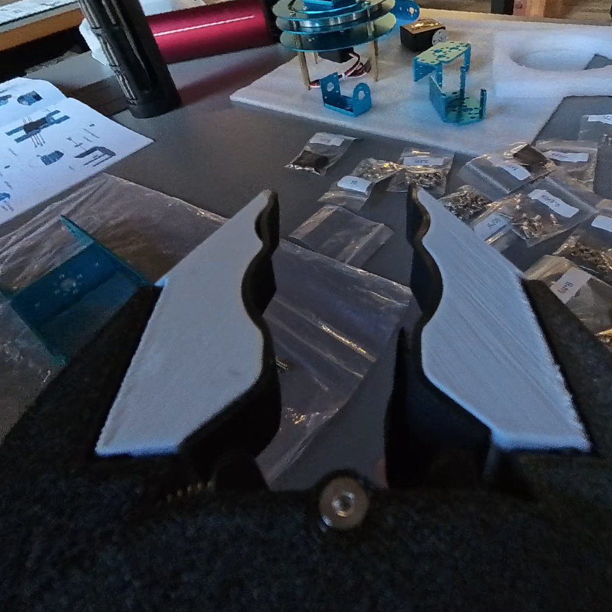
Of the spot at (108, 74) and the blue bracket at (75, 281), the camera is closer to the blue bracket at (75, 281).
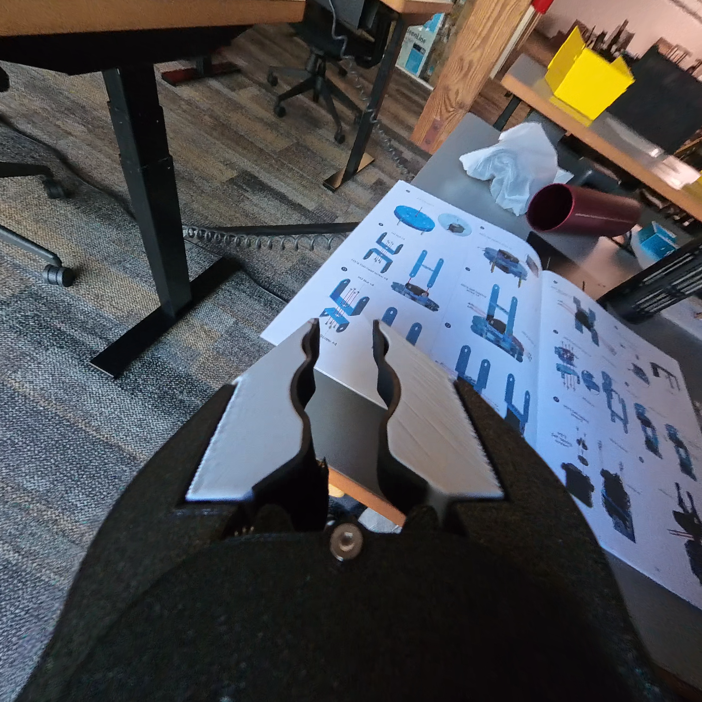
Of the open white paper instruction booklet at (456, 304) and the satin maroon metal tube at (581, 208), the camera is closer to the open white paper instruction booklet.
